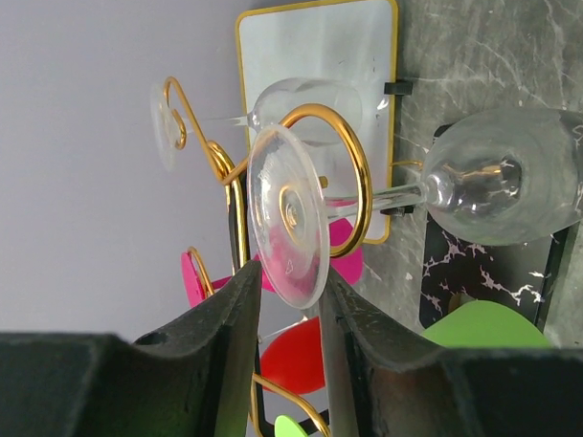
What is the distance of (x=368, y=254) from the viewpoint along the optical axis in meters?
0.593

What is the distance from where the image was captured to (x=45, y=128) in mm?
455

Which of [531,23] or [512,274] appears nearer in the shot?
[531,23]

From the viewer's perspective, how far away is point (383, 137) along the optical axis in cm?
45.2

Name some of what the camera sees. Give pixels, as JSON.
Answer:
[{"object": "clear wine glass", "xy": [289, 215]}, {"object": "gold wire rack", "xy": [363, 174]}]

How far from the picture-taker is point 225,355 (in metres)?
0.072

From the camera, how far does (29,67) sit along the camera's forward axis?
0.418 meters

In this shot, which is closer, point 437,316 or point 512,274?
point 512,274

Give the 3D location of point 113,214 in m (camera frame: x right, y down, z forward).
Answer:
(-0.263, -0.006, 0.552)

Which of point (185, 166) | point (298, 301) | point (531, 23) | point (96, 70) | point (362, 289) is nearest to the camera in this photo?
point (298, 301)

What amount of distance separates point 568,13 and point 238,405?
1.176 ft

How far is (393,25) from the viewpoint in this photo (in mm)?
403

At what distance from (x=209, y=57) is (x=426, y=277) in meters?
0.408

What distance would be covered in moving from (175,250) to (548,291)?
525mm

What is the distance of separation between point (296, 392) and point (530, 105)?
0.373 metres

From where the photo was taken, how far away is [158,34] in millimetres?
466

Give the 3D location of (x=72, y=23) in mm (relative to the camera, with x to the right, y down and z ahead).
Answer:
(-247, -220, 417)

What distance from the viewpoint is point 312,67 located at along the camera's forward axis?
46.1 cm
